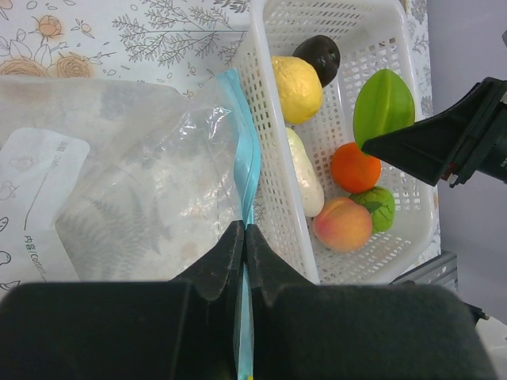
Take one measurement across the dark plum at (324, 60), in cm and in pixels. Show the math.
Real span ≈ 5.7 cm
Opposite edges: (305, 40), (337, 73)
Span in pixels = √((337 − 305)² + (73 − 40)²) = 46 px
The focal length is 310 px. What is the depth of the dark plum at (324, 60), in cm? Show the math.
Depth = focal length × real span / span in pixels = 310 × 5.7 / 46 = 38.4 cm
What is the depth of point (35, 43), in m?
0.27
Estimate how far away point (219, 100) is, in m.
0.36
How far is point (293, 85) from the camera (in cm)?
33.6
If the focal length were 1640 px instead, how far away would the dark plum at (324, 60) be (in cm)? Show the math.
Depth = focal length × real span / span in pixels = 1640 × 5.7 / 46 = 203.2 cm
